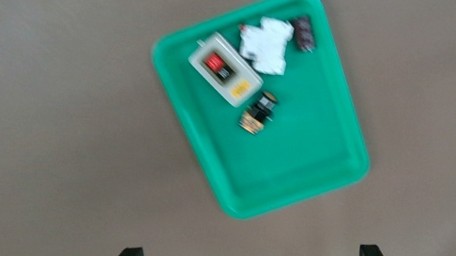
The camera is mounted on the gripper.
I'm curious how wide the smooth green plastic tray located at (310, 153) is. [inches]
10
